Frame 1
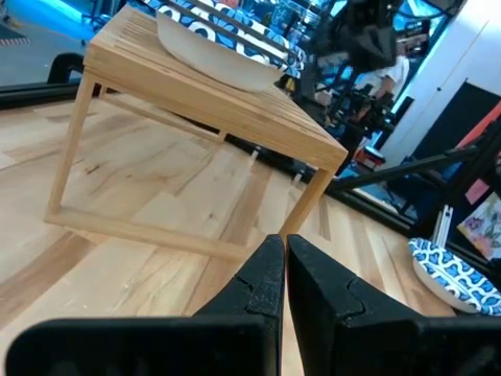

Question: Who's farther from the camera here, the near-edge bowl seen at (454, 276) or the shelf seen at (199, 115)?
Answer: near-edge bowl

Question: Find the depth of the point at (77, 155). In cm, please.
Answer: 44.4

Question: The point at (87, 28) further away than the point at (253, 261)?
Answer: yes

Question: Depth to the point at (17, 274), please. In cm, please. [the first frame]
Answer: 26.5

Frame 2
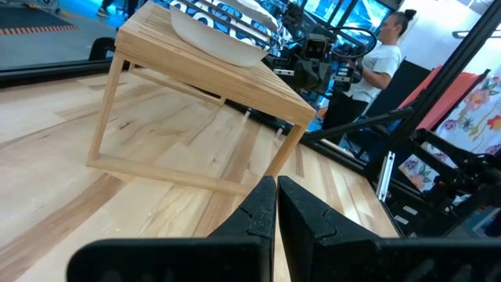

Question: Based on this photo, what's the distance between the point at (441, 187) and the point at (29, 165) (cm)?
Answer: 100.4

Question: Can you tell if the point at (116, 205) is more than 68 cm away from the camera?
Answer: no

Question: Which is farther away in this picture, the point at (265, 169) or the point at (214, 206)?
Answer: point at (265, 169)

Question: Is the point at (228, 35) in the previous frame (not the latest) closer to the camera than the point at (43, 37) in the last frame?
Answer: yes

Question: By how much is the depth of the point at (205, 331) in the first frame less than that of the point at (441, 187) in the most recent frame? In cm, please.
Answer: 76.6

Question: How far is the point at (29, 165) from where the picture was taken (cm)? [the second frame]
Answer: 28.0

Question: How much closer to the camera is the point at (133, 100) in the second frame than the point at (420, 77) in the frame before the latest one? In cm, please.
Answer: 434.4

